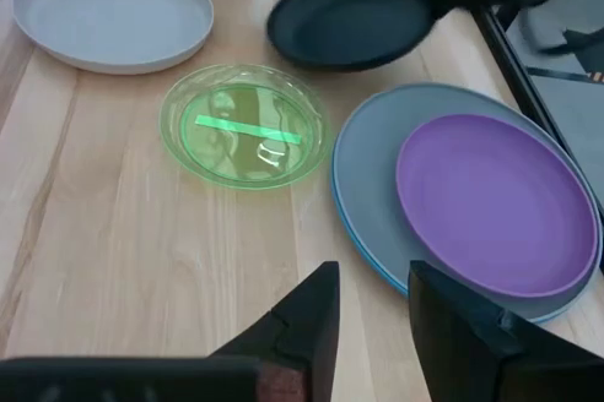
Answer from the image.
1. After turning this image 90 degrees to the left, is the large grey plate @ (x=400, y=108) in the top or bottom half?
Top
2. If the large grey plate @ (x=400, y=108) were pushed to the left in the image, would it end up nearer the photo's centre?
Yes
